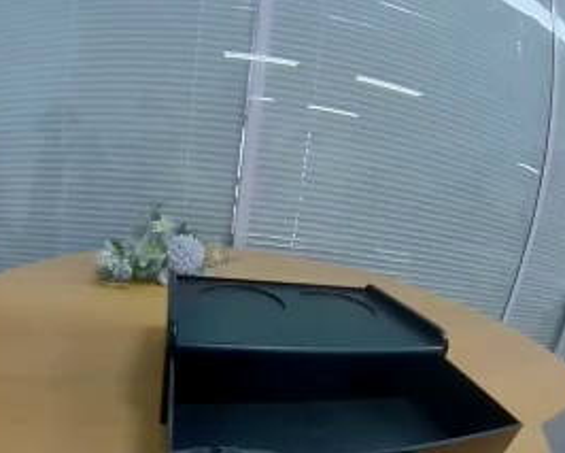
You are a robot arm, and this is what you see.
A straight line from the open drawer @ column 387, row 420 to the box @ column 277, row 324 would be 5 inches long.
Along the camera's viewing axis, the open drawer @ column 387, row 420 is 9 inches out.
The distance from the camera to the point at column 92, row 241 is 32 inches.
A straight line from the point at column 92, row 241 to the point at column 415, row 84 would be 41 inches long.
